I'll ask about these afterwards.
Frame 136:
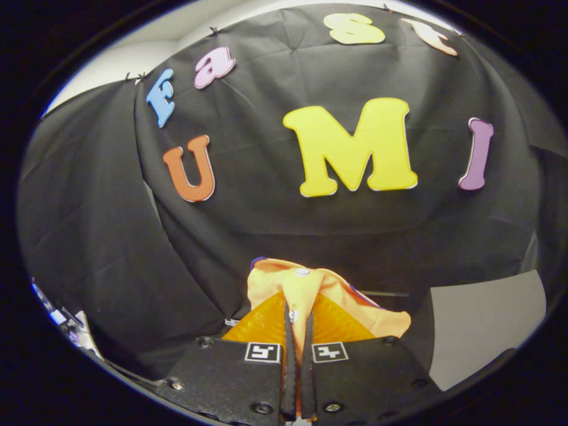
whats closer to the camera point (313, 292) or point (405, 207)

point (313, 292)

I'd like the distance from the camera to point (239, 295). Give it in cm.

102.5 cm

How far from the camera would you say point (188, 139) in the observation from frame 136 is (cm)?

63.1 cm

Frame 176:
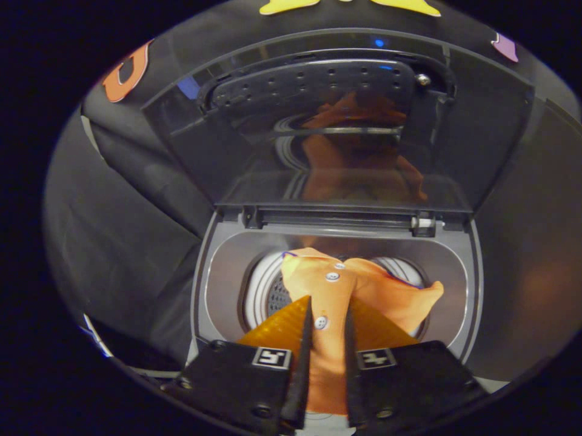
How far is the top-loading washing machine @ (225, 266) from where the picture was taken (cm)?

26.2 cm

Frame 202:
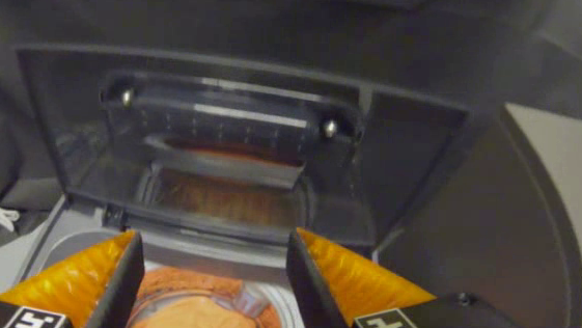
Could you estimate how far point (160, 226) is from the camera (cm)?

32.9 cm

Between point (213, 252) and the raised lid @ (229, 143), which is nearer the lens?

the raised lid @ (229, 143)

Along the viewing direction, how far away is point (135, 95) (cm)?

20.7 cm

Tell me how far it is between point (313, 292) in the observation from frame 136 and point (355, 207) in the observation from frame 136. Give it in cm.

48.6 cm

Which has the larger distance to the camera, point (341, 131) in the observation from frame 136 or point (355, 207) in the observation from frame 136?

point (355, 207) in the observation from frame 136

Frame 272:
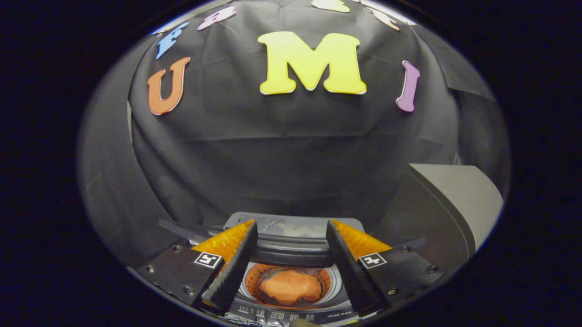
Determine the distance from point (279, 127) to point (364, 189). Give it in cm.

48.6 cm

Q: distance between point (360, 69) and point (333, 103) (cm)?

19.7 cm

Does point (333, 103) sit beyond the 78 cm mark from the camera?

no

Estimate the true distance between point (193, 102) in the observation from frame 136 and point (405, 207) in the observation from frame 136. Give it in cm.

86.8 cm

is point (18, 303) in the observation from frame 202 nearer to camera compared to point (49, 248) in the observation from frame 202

yes

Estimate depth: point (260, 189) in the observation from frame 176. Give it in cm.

23.2 cm

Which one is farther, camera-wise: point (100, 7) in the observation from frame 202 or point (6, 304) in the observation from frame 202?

point (100, 7) in the observation from frame 202

